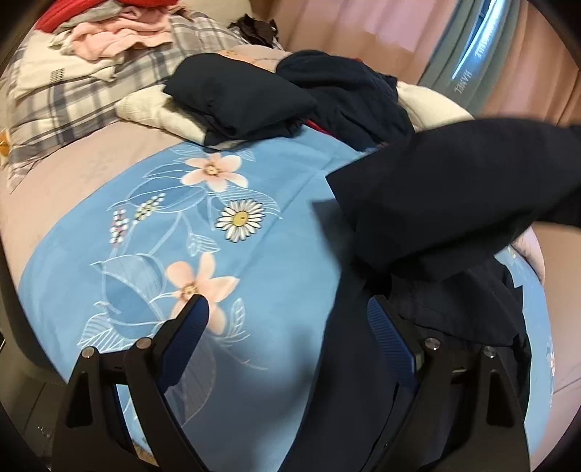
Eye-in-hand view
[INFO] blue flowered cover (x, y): [153, 253]
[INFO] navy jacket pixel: [363, 363]
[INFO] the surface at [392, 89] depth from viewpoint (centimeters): 47.9
